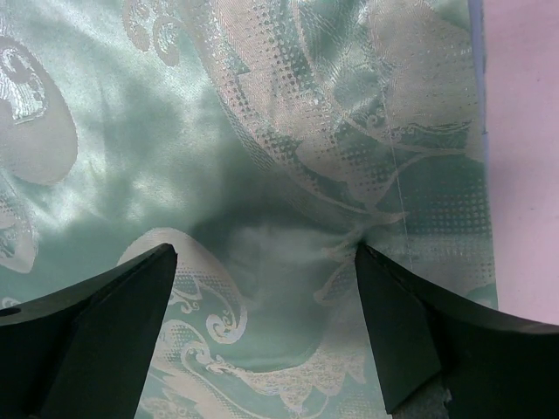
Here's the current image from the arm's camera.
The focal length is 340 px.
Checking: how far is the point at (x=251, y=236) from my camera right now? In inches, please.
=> ~6.2 in
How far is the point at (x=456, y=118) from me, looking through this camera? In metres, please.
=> ~0.116 m
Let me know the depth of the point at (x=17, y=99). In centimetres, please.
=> ~15.2 cm
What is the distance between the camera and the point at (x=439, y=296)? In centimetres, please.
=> ~9.0 cm
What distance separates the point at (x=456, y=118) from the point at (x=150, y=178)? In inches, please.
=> ~5.0 in
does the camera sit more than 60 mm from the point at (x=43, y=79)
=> yes
